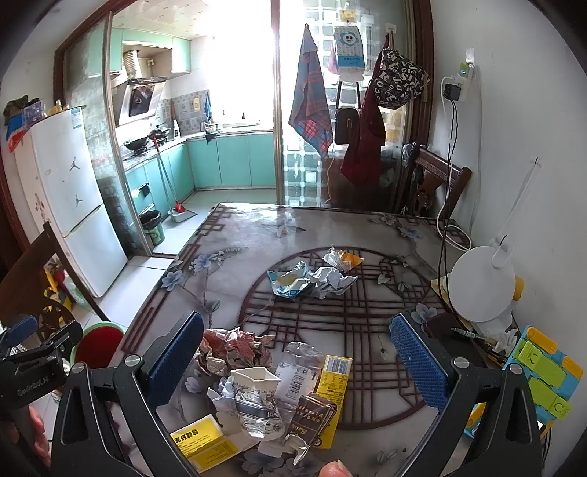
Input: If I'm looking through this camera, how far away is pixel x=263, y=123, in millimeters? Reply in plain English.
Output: From the viewpoint of this photo, pixel x=263, y=123 is 2623 millimeters away.
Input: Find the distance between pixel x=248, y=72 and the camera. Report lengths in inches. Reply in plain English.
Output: The distance between the lens and pixel x=248, y=72 is 89.3 inches.
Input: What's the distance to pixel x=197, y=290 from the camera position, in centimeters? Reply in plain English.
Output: Pixel x=197, y=290 appears at a camera distance of 46.3 centimeters.
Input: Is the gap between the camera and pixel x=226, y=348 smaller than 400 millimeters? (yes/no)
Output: yes
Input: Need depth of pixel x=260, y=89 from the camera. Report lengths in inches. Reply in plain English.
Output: Measured from the camera, pixel x=260, y=89 is 94.6 inches away.
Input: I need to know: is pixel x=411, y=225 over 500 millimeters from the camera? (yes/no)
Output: yes
